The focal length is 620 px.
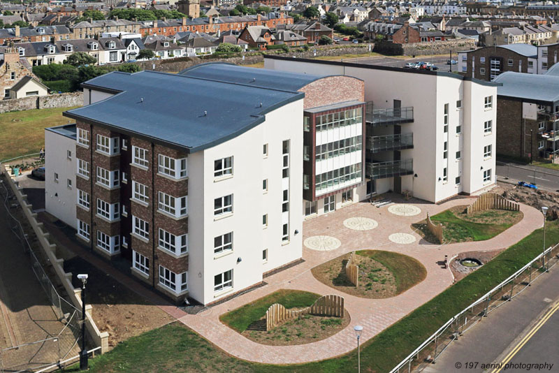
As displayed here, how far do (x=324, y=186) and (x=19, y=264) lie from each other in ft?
70.2

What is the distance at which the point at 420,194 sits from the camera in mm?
51375

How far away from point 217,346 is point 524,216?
28811mm

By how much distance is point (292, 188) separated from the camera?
3881cm

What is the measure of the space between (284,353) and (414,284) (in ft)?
36.1

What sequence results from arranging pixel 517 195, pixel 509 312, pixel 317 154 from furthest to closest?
pixel 517 195, pixel 317 154, pixel 509 312

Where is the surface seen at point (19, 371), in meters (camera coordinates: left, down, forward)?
(11.50, 8.19, 27.36)

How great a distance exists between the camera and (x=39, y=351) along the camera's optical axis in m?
29.0

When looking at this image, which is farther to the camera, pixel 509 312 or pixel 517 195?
pixel 517 195

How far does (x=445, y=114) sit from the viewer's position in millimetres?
49938

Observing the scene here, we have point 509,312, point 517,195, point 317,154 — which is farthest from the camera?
point 517,195

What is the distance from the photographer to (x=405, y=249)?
41.7 metres

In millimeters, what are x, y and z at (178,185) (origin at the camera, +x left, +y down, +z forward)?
(5395, -56, 33000)

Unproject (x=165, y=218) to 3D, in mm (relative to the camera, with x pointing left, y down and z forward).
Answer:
(6228, 1782, 33875)

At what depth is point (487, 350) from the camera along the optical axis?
29547mm

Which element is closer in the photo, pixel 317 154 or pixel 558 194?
pixel 317 154

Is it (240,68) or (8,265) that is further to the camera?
(240,68)

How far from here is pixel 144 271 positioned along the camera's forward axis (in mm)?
36375

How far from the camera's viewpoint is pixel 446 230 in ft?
148

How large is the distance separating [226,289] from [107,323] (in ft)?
21.5

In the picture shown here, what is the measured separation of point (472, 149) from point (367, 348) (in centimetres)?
2722

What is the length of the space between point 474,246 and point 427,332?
41.8ft

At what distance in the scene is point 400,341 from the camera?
1197 inches
